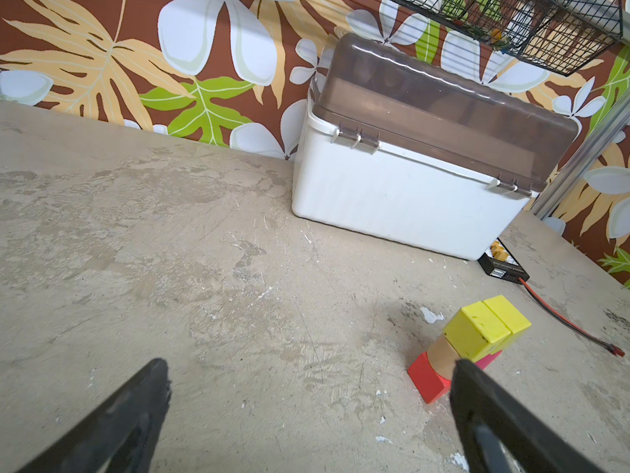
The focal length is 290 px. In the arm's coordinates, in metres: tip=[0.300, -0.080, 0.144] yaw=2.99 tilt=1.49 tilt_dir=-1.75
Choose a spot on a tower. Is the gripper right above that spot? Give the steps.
Tower: pixel (477, 338)
Where the gripper would land: below the picture
Gap right in the picture ≈ 0.147 m
Gap up in the picture ≈ 0.081 m
Picture right, in the arm's axes = (cos(yaw), sin(yaw)) = (cos(2.99), sin(2.99)) = (-0.989, 0.151)
Picture up, in the arm's axes = (-sin(yaw), cos(yaw)) = (-0.151, -0.989)
Move = gap right × picture right + gap up × picture up = 0.147 × (-0.989, 0.151) + 0.081 × (-0.151, -0.989) = (-0.158, -0.058) m
Goal = tip + move = (0.300, -0.080) + (-0.158, -0.058) = (0.142, -0.138) m
Distance to move = √((-0.158)² + (-0.058)²) = 0.168 m
Lined up (within 0.02 m)? 0.168 ≥ 0.02, so no
